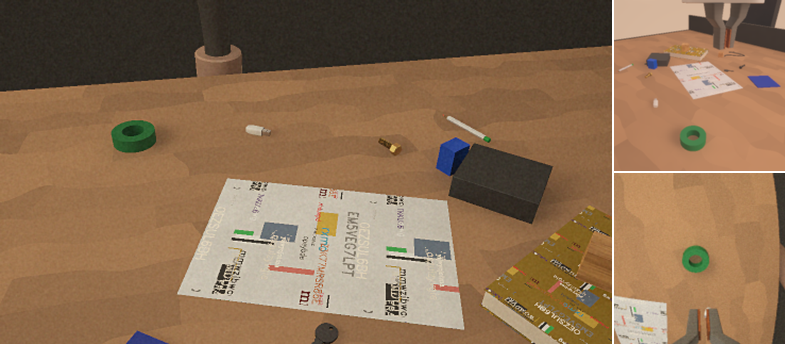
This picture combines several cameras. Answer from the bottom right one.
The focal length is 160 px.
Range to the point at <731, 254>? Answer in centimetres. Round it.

about 38 cm

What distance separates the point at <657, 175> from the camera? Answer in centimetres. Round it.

about 30 cm

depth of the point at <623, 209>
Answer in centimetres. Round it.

about 33 cm

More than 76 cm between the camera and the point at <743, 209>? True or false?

false

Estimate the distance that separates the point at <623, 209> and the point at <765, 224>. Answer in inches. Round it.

about 13 in

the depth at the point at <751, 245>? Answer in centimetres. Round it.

about 37 cm

